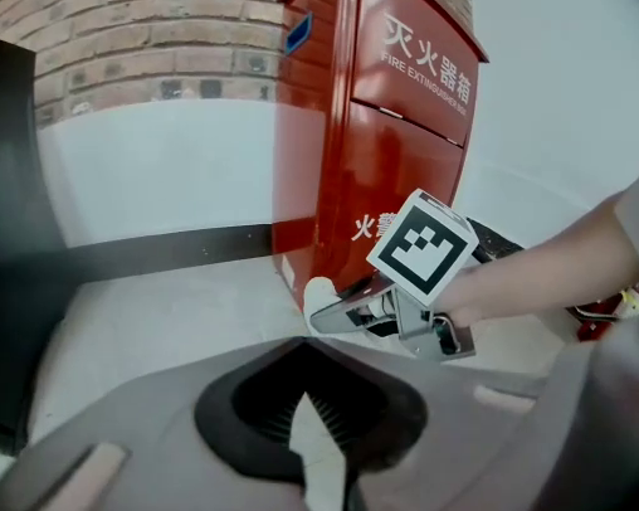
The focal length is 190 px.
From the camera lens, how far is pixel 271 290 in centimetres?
36.9

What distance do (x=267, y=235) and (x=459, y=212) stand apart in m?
0.840

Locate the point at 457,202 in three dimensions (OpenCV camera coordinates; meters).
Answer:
(0.627, -0.232, 0.750)

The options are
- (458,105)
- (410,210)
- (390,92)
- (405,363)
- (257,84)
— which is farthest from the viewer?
(257,84)

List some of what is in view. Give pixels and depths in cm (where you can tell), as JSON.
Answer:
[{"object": "cloth", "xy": [321, 293], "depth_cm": 23.5}, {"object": "red extinguisher", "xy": [603, 317]}, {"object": "box", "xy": [388, 134], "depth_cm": 19.5}]

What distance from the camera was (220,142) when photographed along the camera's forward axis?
304mm

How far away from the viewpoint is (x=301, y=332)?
0.989ft

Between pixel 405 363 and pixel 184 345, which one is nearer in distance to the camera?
pixel 405 363

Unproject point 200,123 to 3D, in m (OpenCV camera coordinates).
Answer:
(-0.220, -0.248, 0.270)

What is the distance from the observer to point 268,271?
1.342 feet

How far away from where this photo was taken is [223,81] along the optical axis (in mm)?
253

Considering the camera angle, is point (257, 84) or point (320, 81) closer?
point (320, 81)

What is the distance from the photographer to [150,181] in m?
0.261

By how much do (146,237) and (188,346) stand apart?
0.778 ft

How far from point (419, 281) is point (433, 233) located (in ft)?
0.127

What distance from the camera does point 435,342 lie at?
165 mm

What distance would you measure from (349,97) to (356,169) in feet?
0.249

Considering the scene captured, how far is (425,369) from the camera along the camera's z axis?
0.069 meters
